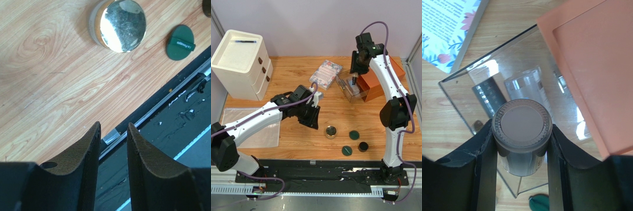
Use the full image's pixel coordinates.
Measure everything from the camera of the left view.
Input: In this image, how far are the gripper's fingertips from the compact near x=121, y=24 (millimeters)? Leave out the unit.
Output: 115
